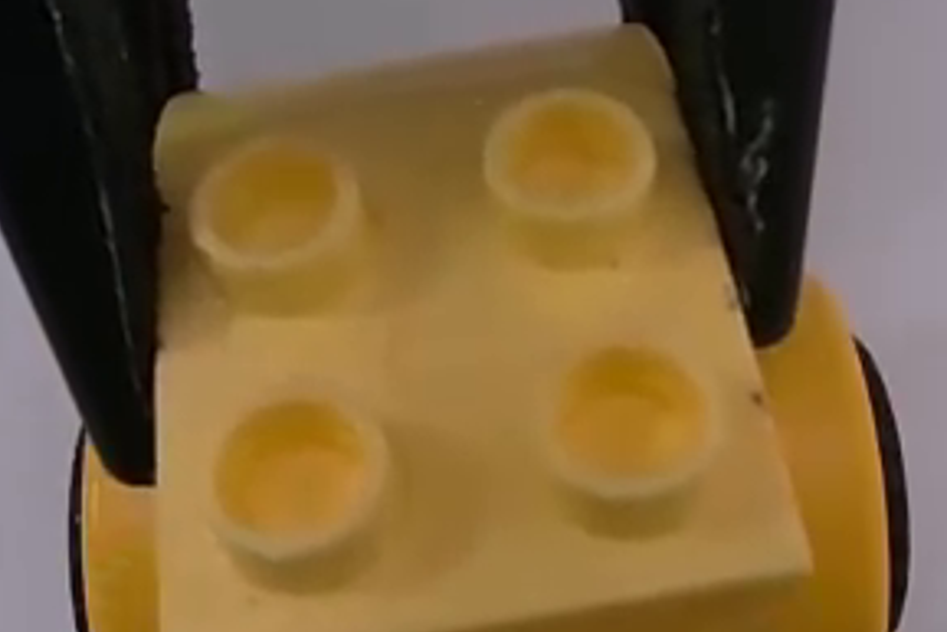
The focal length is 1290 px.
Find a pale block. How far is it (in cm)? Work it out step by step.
Location: (470, 371)
Edge pixels: (159, 445), (751, 347)
Size in pixels = √((751 − 159)² + (445 − 347)²) = 600 px
True size ≈ 3.4 cm
Depth = focal length × true size ÷ size in pixels = 1290 × 3.4 ÷ 600 = 7.3 cm
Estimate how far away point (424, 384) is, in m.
0.074
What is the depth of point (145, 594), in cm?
8.7
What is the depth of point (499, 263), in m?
0.077
